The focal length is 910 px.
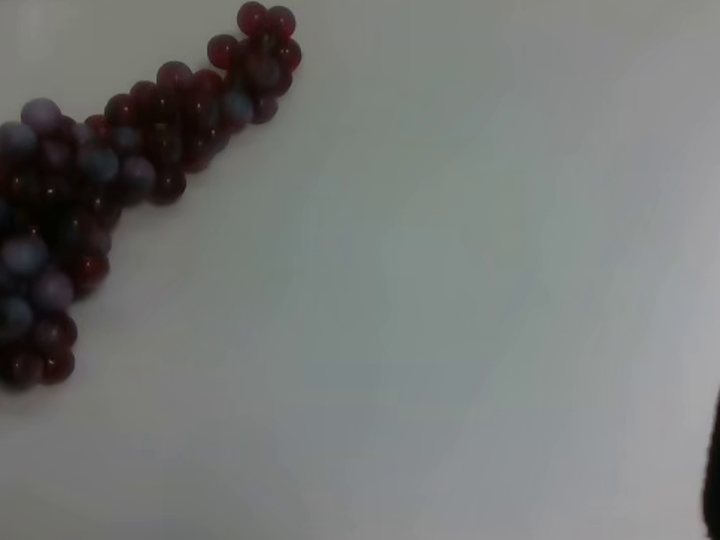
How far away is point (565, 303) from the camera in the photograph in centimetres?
41.8

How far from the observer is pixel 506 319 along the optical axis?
16.32 inches

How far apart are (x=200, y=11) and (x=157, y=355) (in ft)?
0.756

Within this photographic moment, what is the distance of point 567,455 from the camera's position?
1.235 feet

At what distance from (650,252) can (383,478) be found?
170 millimetres

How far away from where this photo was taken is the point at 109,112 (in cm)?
44.8

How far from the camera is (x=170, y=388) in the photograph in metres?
0.401

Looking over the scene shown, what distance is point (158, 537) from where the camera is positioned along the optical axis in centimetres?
36.4

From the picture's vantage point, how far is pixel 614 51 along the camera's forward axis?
0.513m

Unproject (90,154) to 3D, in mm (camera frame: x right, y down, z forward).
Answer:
(-121, -52, 422)

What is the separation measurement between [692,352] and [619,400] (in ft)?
0.140

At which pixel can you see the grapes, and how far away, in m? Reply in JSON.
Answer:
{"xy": [85, 200], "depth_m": 0.413}

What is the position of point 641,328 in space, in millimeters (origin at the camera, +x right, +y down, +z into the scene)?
(128, 27, 410)

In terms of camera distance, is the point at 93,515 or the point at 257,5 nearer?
the point at 93,515

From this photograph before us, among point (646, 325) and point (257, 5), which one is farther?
point (257, 5)

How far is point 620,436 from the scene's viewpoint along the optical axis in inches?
14.97

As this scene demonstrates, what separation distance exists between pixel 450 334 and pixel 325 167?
0.384 feet
